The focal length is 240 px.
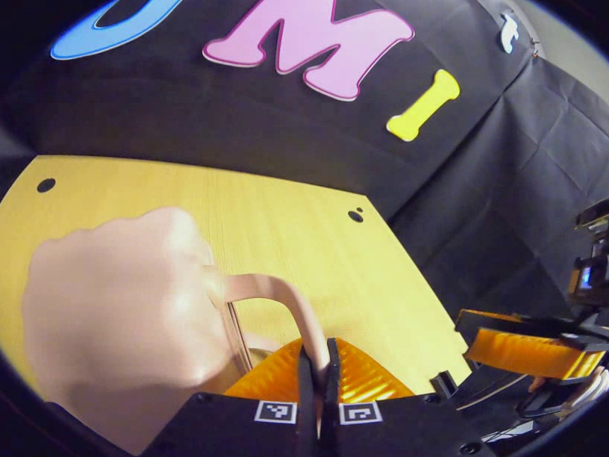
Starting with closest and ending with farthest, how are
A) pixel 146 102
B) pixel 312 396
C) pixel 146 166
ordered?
pixel 312 396 → pixel 146 102 → pixel 146 166

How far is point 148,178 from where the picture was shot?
45.5 cm

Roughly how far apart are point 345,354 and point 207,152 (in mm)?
556

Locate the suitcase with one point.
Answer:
[127, 317]

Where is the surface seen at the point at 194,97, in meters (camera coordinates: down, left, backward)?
(-0.298, 0.227, -0.376)

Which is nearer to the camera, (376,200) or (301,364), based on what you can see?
(301,364)

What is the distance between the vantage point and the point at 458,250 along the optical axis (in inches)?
32.99

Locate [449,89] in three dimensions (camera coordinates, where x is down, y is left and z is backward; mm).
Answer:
(-471, -416, -493)

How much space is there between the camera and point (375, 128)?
58.1 cm

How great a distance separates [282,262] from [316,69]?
0.46 meters

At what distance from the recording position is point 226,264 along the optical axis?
0.41 metres

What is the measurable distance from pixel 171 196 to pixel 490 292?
51.37 inches

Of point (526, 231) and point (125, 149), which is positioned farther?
point (526, 231)

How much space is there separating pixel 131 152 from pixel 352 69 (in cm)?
54.3

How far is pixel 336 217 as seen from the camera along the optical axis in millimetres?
685

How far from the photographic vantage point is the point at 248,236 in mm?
479

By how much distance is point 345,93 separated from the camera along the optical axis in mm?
457

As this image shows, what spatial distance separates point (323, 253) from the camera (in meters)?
0.55
